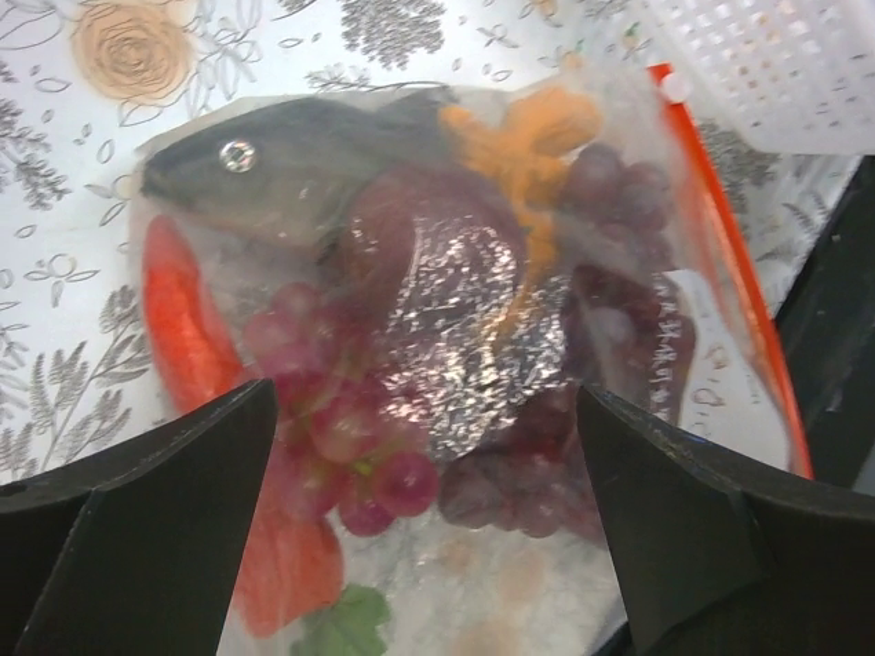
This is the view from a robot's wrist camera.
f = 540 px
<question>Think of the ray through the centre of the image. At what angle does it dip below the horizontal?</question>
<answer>68 deg.</answer>
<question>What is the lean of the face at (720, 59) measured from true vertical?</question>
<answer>19 deg.</answer>
